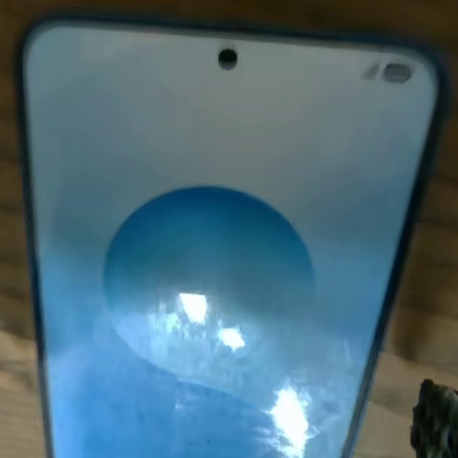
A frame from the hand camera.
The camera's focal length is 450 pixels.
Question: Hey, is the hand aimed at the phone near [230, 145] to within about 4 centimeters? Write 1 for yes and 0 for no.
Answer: 0

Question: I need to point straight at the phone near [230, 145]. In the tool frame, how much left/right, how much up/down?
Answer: You'd move 0.6 centimeters right and 5.3 centimeters up.

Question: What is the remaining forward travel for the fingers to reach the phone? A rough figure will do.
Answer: Still 1 centimeter.

